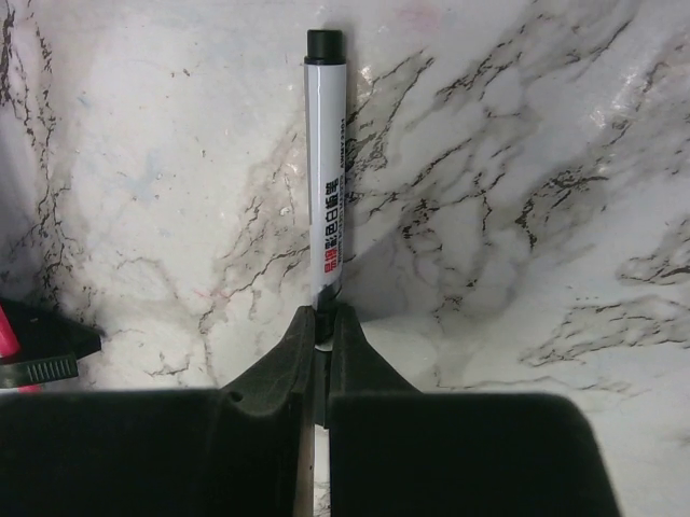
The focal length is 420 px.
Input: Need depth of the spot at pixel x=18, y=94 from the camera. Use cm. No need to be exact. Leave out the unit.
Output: 14
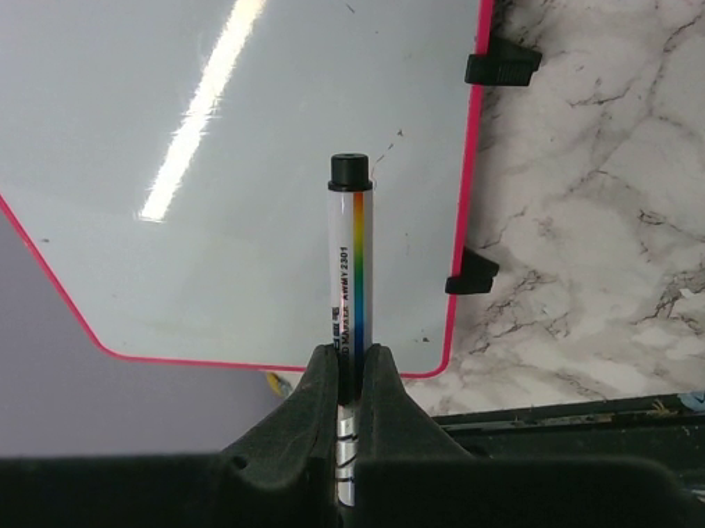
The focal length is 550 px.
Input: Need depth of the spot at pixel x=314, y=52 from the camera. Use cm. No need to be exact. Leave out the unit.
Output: 27
